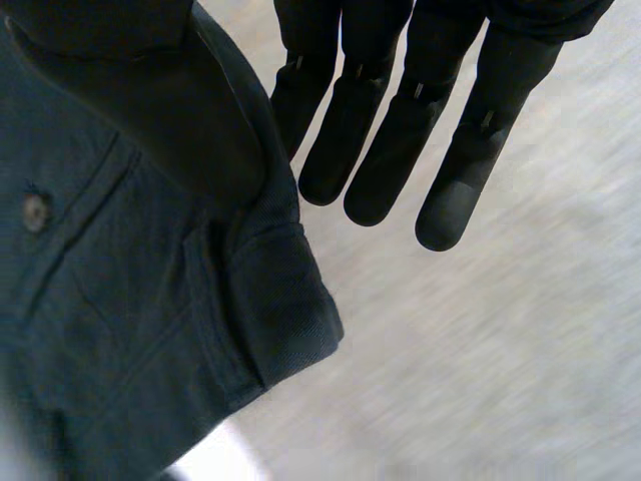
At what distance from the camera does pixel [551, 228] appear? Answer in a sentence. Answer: The depth of pixel [551, 228] is 0.510m.
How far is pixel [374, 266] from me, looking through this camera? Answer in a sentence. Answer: The z-distance from the camera to pixel [374, 266] is 0.560m.
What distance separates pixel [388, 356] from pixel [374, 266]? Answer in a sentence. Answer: The real-world distance between pixel [388, 356] and pixel [374, 266] is approximately 0.124m.
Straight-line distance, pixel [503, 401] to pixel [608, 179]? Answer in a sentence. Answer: Pixel [608, 179] lies at a distance from pixel [503, 401] of about 0.314m.
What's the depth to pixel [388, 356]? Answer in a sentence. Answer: The estimated depth of pixel [388, 356] from the camera is 0.534m.
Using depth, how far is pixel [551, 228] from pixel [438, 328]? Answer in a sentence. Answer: A string stretched from pixel [551, 228] to pixel [438, 328] would measure 0.196m.
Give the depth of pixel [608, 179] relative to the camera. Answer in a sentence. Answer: Pixel [608, 179] lies at roughly 0.503m from the camera.
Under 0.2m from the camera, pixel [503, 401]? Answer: nope
